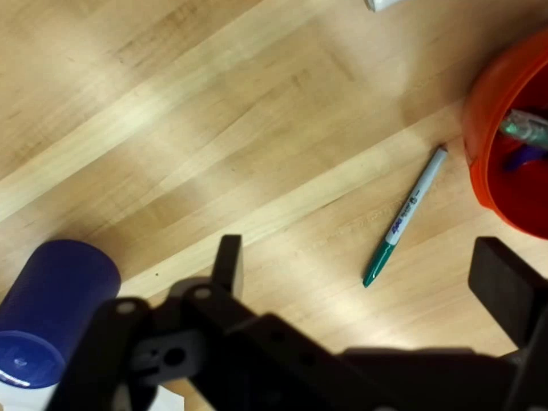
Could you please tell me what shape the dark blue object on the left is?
Roughly cylindrical, like a cup
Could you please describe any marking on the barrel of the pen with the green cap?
It has dark printed lettering on its light grey barrel.
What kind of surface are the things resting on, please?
They are resting on a light brown wooden surface made of joined strips.
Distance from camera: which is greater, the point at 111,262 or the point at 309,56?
the point at 111,262
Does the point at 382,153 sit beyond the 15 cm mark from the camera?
yes
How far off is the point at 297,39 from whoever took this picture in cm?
28.5 cm
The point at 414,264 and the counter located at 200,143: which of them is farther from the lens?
the point at 414,264
